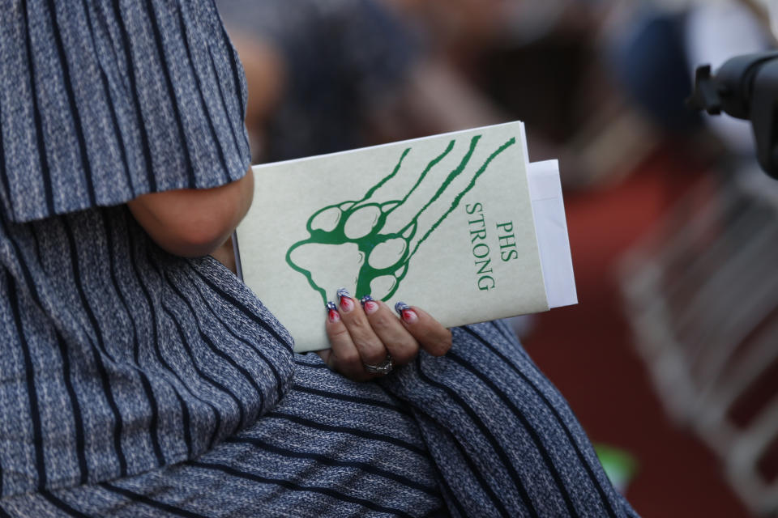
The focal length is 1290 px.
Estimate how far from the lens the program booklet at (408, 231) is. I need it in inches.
32.5

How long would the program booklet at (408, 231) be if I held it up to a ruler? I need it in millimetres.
210

